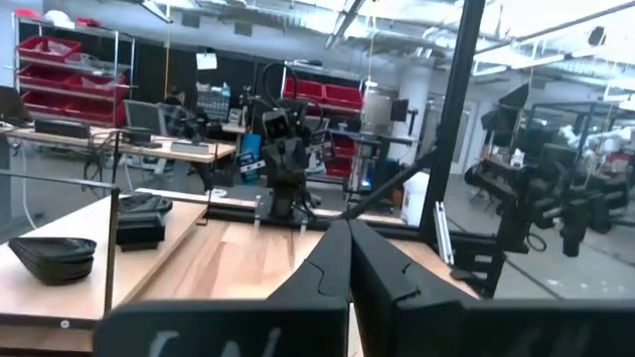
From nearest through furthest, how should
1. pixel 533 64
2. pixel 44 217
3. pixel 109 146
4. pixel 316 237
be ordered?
pixel 316 237
pixel 109 146
pixel 44 217
pixel 533 64

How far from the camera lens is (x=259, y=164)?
60.1 cm

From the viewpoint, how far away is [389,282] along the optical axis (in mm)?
65

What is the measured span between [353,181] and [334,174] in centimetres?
27.7

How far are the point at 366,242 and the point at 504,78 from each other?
524.2 centimetres

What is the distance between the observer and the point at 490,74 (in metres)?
4.46

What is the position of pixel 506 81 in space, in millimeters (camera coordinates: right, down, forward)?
(2606, -1330, 4440)

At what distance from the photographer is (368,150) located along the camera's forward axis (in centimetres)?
441.8

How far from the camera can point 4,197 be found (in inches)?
98.48

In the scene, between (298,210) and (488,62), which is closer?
(298,210)

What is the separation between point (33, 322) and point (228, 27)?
4.59 m

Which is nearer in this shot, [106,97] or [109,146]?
[109,146]

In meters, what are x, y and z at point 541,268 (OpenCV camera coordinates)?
(2.204, 0.880, 3.140)

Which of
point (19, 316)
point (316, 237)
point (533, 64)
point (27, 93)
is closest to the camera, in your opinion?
point (19, 316)

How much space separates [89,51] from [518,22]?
5341 mm

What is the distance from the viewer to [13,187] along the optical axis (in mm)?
2642

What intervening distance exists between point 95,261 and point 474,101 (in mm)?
4938

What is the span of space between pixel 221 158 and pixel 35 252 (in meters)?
1.88

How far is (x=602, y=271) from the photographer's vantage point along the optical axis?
327.0cm

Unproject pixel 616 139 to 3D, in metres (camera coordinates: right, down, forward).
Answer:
(3.092, -0.405, 3.310)

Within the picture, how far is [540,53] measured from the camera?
4.30 m

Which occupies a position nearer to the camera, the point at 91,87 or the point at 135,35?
the point at 91,87

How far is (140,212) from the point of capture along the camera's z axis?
1.777 feet
